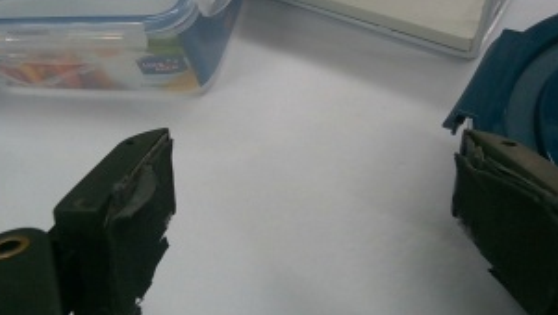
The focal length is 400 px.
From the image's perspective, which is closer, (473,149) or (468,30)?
(473,149)

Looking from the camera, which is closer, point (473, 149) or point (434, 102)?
point (473, 149)

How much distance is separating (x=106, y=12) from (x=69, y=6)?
1.08 inches

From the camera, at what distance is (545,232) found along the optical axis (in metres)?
0.07

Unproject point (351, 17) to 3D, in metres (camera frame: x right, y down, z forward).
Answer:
(0.050, -0.098, 0.275)

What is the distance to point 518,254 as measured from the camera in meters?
0.08

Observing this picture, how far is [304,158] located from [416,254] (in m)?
0.08

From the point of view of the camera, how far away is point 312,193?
0.21m

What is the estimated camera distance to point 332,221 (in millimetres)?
205

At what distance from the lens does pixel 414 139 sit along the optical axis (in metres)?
0.22

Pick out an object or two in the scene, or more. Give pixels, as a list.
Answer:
- clear box [91, 4]

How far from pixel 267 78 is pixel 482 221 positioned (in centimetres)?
19.6

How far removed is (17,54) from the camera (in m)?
0.25

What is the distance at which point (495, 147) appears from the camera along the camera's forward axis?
0.09 metres

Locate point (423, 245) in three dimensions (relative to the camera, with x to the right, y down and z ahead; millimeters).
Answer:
(68, 41, 191)

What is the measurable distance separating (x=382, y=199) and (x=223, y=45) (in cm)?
14.9

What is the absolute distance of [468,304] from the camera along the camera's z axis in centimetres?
17.5

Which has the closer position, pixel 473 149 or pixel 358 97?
pixel 473 149
